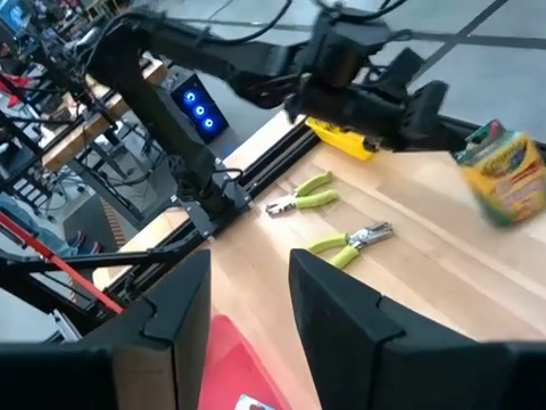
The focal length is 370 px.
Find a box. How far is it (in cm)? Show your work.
Position in the image: (504, 171)
Edges: (478, 128), (533, 216)
Span in the image = √((533 − 478)² + (216 − 128)²) = 104 px
Real span ≈ 13.0 cm
Distance from the camera = focal length × real span ÷ span in the image = 370 × 13.0 ÷ 104 = 46.2 cm
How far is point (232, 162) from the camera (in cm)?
88.4
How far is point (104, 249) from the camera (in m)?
2.539
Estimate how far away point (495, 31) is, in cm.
195.5
